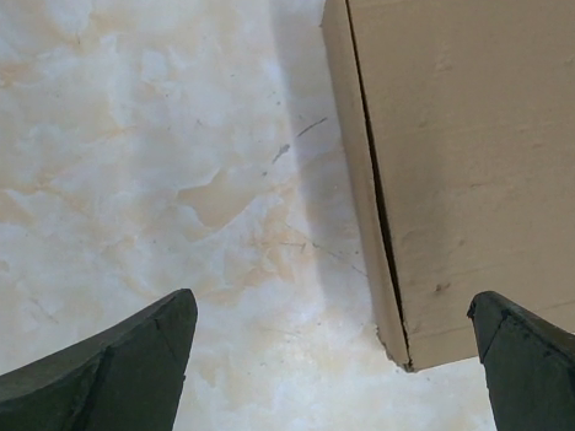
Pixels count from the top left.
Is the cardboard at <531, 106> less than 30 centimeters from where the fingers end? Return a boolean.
true
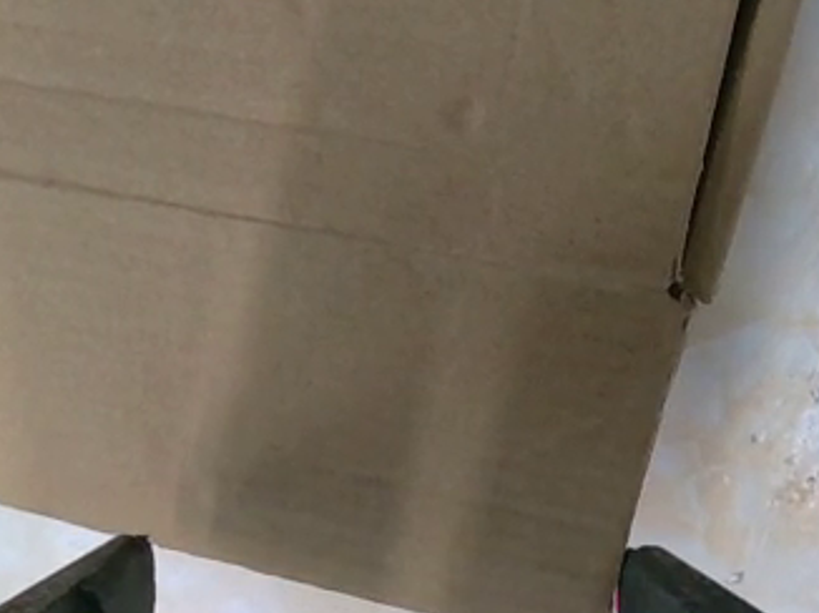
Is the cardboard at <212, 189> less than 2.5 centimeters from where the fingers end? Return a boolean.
false
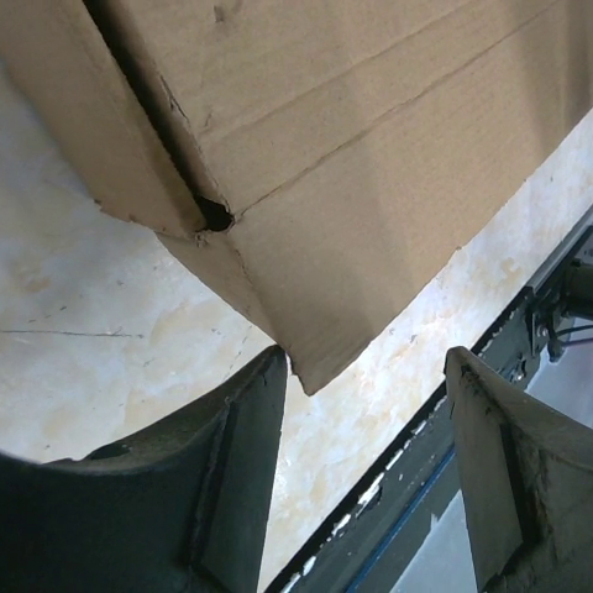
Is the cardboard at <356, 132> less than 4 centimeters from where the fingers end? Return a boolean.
false
